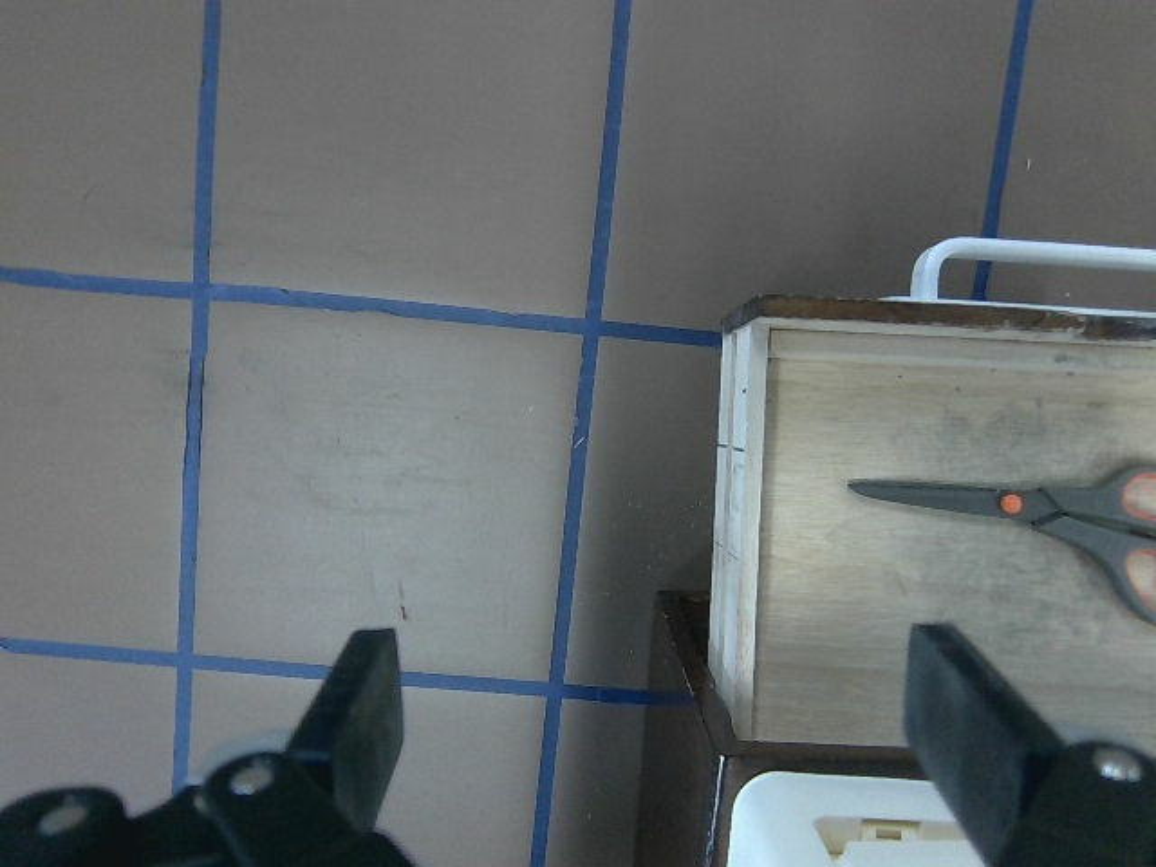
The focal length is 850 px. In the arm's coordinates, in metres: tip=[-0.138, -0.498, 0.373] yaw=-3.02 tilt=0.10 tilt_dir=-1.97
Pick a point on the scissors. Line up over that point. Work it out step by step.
Scissors: pixel (1109, 519)
Where the gripper would land: (593, 424)
Error right in the image ≈ 0.252 m
Error up in the image ≈ -0.039 m
Image right, in the arm's axes = (cos(yaw), sin(yaw)) = (cos(-3.02), sin(-3.02)) = (-0.993, -0.121)
Image up, in the arm's axes = (-sin(yaw), cos(yaw)) = (0.121, -0.993)
Move = error right × image right + error up × image up = 0.252 × (-0.993, -0.121) + (-0.039) × (0.121, -0.993) = (-0.255, 0.008) m
Target = tip + move = (-0.138, -0.498) + (-0.255, 0.008) = (-0.393, -0.490) m
Length of the move = √((-0.255)² + 0.008²) = 0.255 m
Lined up to begin with (within 0.02 m)? 0.255 ≥ 0.02, so no
